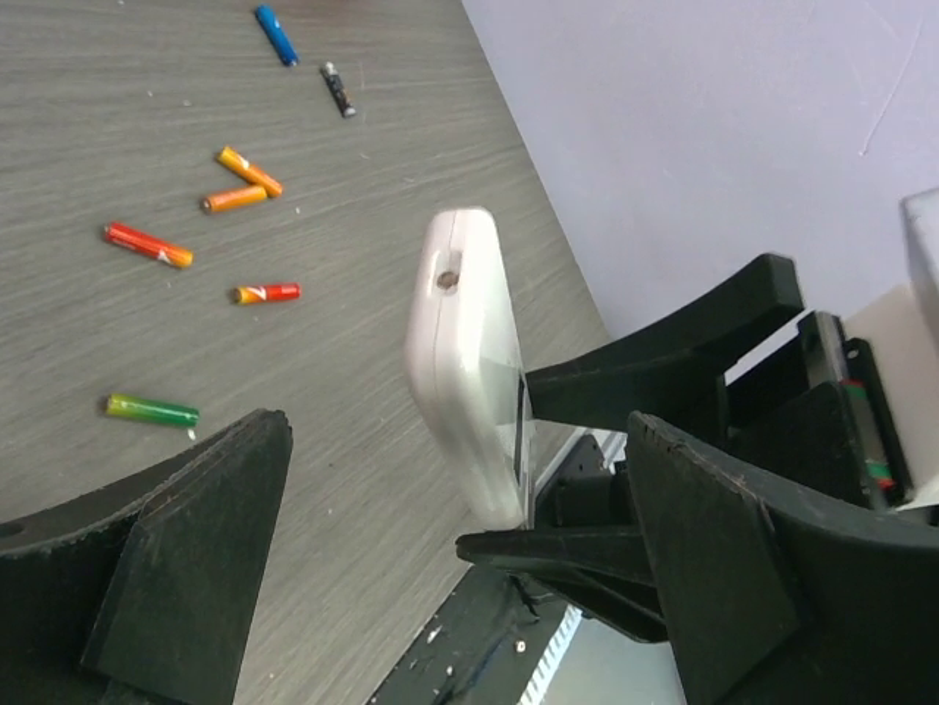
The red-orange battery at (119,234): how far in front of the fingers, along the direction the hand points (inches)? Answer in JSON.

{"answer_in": 6.1}

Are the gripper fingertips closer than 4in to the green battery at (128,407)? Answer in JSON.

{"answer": false}

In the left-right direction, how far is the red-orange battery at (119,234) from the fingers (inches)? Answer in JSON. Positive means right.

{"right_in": -6.9}

